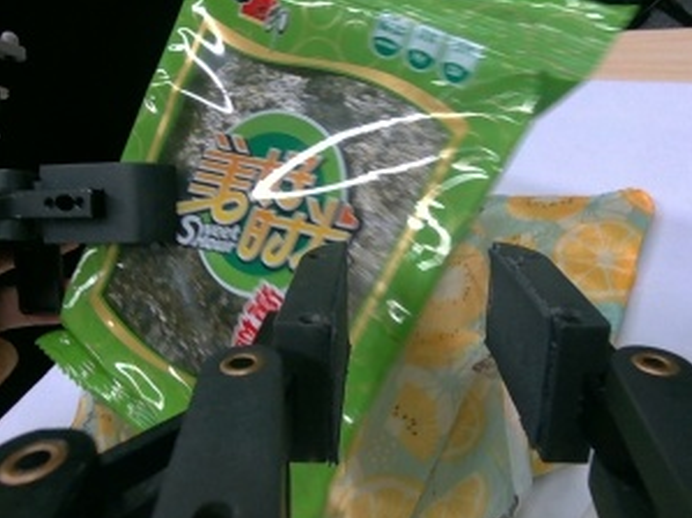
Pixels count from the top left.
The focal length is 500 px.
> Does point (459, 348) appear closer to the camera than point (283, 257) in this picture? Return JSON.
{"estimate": false}
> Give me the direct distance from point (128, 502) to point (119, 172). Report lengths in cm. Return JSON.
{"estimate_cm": 10.5}
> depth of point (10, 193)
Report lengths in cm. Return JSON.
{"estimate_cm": 14.8}
